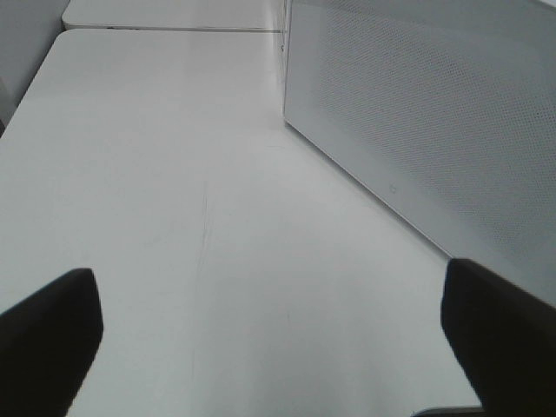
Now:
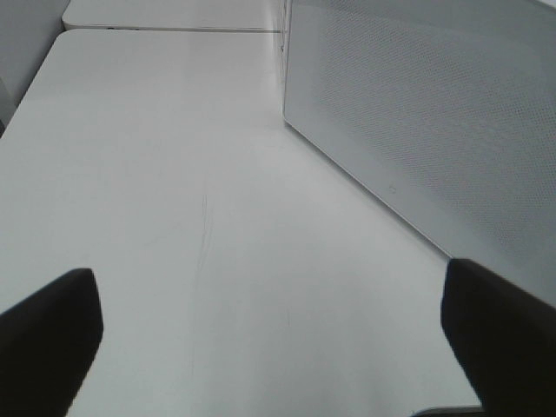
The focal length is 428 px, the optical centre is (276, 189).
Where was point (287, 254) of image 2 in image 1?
[286, 254]
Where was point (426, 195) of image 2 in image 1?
[426, 195]
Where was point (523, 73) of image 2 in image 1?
[524, 73]
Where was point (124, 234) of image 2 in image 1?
[124, 234]
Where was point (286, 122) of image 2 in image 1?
[286, 122]
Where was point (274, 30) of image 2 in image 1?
[275, 30]
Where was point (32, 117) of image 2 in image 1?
[32, 117]
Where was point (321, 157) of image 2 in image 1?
[321, 157]
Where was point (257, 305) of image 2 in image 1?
[257, 305]
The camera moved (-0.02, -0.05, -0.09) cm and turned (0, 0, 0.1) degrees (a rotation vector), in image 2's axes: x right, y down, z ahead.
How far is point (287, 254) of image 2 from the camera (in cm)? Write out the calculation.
Same point in image 1: (286, 254)
Lens distortion: small
Corrected for the turn = (286, 254) rotated by (0, 0, -0.1) degrees = (286, 254)
Parallax in x = 286 − 287 = -1 px, too small to triangulate
Estimated depth ≈ 41.5 cm
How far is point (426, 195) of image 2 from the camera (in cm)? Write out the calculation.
Same point in image 1: (426, 195)
Lens distortion: small
Corrected for the turn = (426, 195) rotated by (0, 0, -0.1) degrees = (426, 195)
Parallax in x = 426 − 426 = 0 px, too small to triangulate
Estimated depth ≈ 40.8 cm
